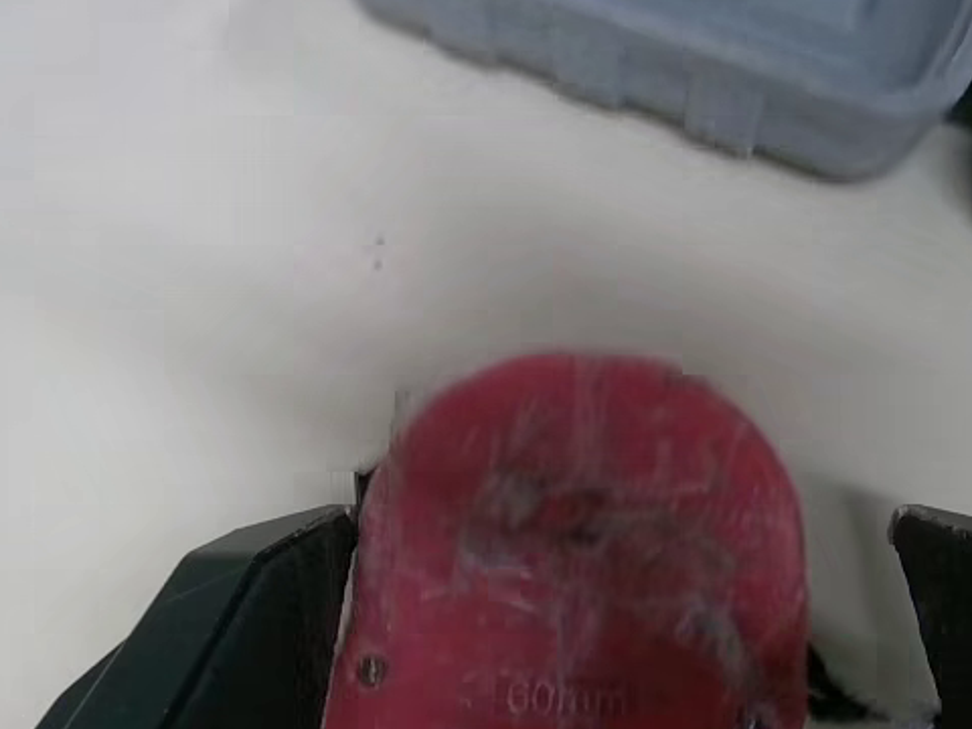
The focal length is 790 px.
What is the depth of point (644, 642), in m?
0.09
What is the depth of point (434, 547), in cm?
9.3
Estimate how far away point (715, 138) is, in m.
0.13
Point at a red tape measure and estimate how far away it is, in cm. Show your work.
Location: (582, 576)
Endpoints: (360, 560), (805, 577)
Size in the image = sqrt((805 - 360)**2 + (577 - 560)**2) = 445 px
Physical size ~ 5.4 cm
Depth = focal length * physical size / size in the image = 790 * 5.4 / 445 = 9.6 cm
